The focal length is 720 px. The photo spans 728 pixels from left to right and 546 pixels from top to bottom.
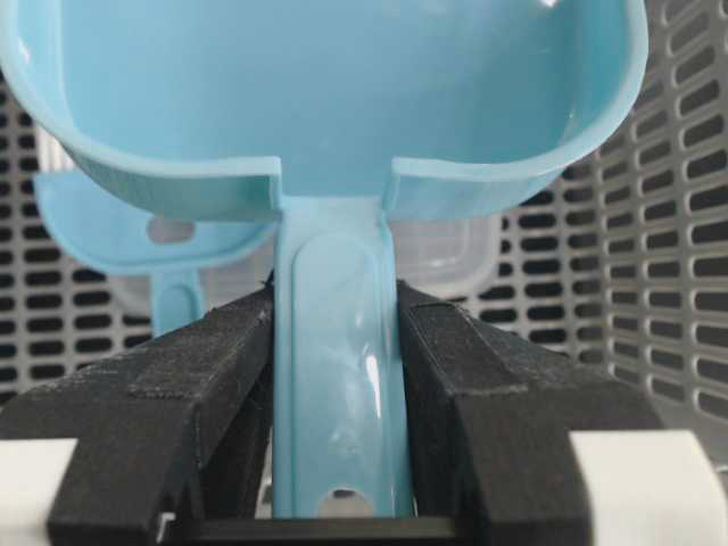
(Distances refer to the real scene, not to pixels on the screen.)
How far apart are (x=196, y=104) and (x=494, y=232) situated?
0.227 meters

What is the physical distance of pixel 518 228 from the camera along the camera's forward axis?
436 millimetres

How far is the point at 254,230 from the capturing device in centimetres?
36.3

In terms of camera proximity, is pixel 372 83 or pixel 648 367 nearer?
pixel 372 83

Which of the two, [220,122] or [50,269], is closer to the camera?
[220,122]

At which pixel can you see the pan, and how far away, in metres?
[341, 91], 0.183 metres

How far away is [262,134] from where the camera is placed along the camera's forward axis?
0.183 m

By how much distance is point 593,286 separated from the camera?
17.03 inches

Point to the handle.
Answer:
(337, 386)

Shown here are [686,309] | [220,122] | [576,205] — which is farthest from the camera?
[576,205]

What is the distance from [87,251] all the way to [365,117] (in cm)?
22.1

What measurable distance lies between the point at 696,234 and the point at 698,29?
0.097 meters

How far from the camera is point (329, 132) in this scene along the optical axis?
0.183m

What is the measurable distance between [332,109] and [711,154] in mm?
225

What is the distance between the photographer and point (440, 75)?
184 mm

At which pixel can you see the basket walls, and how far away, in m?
(683,284), 0.351 m

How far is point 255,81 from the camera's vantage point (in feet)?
0.599

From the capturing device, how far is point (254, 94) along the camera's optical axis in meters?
0.183

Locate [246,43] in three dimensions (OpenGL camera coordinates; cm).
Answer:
(-2.6, 5.7, -18.2)

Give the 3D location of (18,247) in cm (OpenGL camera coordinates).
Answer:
(-19.9, 1.3, -43.2)
